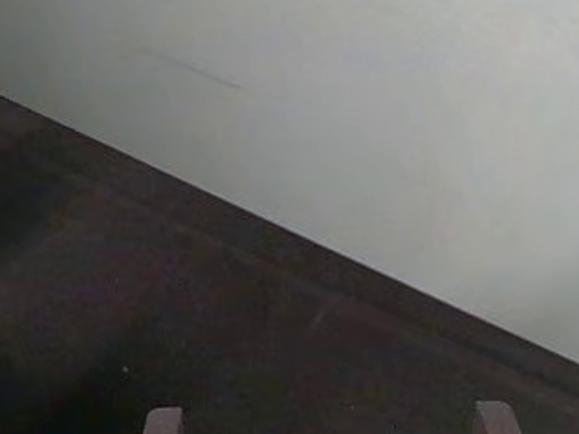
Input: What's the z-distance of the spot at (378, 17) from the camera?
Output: 66.6 centimeters
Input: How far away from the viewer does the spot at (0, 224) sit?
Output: 35.4 centimeters
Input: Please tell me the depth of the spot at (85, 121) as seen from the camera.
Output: 81.1 centimeters
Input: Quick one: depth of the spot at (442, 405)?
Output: 34.6 centimeters
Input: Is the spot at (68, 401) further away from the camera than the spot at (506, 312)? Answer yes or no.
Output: no
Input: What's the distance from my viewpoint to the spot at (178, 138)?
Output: 78.3 centimeters
